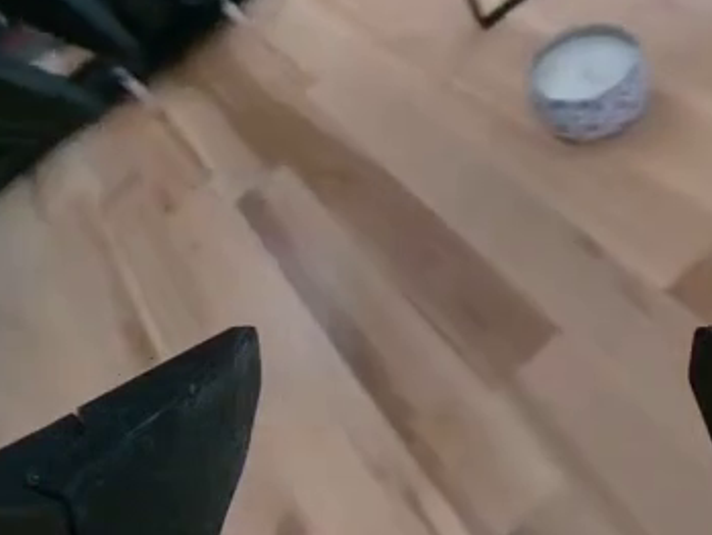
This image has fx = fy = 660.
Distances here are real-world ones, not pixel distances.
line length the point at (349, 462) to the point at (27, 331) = 28.3 centimetres
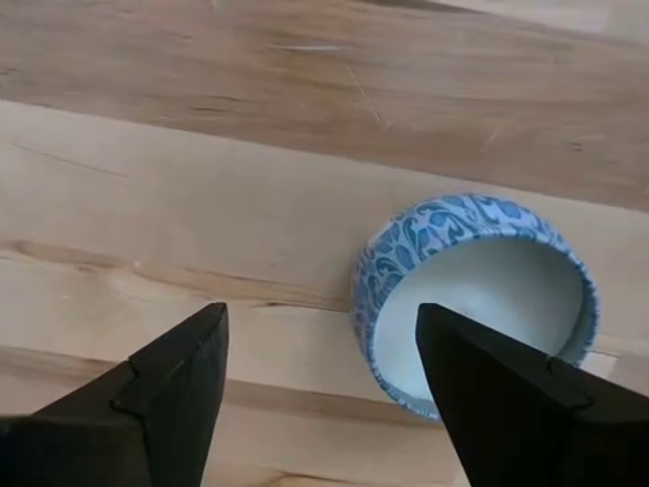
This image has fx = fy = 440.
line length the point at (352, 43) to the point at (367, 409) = 12.8 centimetres
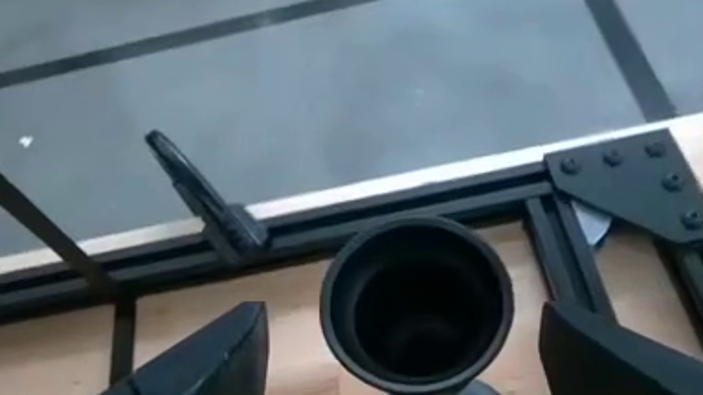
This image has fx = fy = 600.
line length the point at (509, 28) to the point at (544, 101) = 27.2 centimetres
